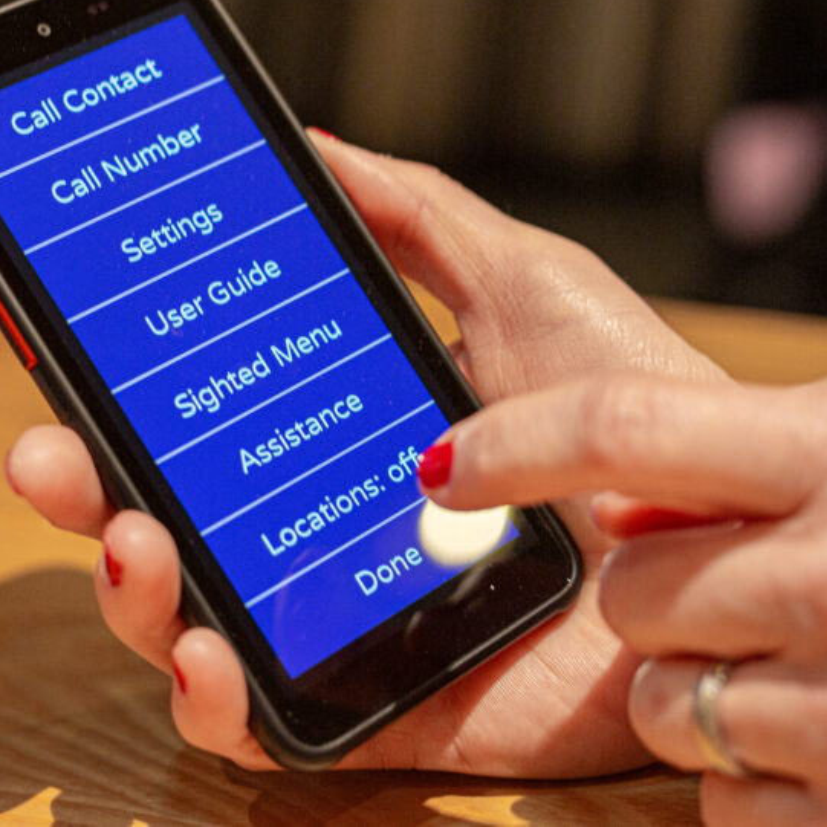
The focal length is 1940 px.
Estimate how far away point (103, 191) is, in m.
0.361
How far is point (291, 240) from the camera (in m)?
0.376
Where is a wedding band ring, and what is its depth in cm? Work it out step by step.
Position in the image: (710, 722)
Endpoints: (707, 670), (723, 774)
Apparent span = sqrt((723 - 707)^2 + (774 - 670)^2) = 105 px
Real span: about 1.6 cm
Depth = focal length * real span / apparent span = 1940 * 1.6 / 105 = 29.6 cm
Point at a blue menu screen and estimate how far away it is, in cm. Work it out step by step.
Position in the image: (217, 324)
Endpoints: (61, 57), (385, 616)
Apparent span = sqrt((385 - 61)^2 + (616 - 57)^2) = 646 px
Real span: about 12.0 cm
Depth = focal length * real span / apparent span = 1940 * 12.0 / 646 = 36.0 cm
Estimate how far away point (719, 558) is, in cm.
29.8
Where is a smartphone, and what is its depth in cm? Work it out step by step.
Position in the image: (220, 340)
Endpoints: (2, 6), (445, 684)
Apparent span = sqrt((445 - 2)^2 + (684 - 6)^2) = 810 px
Real span: about 14.9 cm
Depth = focal length * real span / apparent span = 1940 * 14.9 / 810 = 35.7 cm
